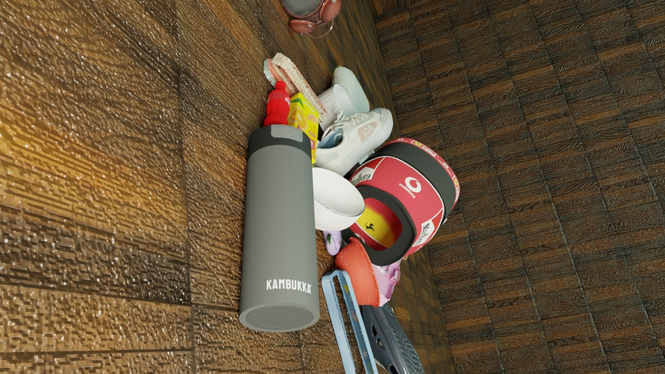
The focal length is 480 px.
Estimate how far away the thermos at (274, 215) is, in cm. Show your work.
Opposite edges: (279, 123), (278, 332)
Physical size across the view ~ 24.4 cm
Apparent size = sqrt((279 - 278)**2 + (332 - 123)**2) = 209 px
Distance = focal length * physical size / apparent size = 480 * 24.4 / 209 = 56.0 cm
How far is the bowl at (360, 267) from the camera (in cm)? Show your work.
Opposite edges: (343, 247), (378, 306)
Physical size across the view ~ 12.2 cm
Apparent size = sqrt((378 - 343)**2 + (306 - 247)**2) = 69 px
Distance = focal length * physical size / apparent size = 480 * 12.2 / 69 = 84.9 cm
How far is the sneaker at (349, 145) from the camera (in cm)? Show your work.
Opposite edges: (317, 167), (387, 109)
Physical size across the view ~ 17.7 cm
Apparent size = sqrt((387 - 317)**2 + (167 - 109)**2) = 91 px
Distance = focal length * physical size / apparent size = 480 * 17.7 / 91 = 93.4 cm
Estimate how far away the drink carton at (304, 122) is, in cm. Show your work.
Opposite edges: (300, 92), (313, 164)
Physical size across the view ~ 12.0 cm
Apparent size = sqrt((313 - 300)**2 + (164 - 92)**2) = 73 px
Distance = focal length * physical size / apparent size = 480 * 12.0 / 73 = 78.9 cm
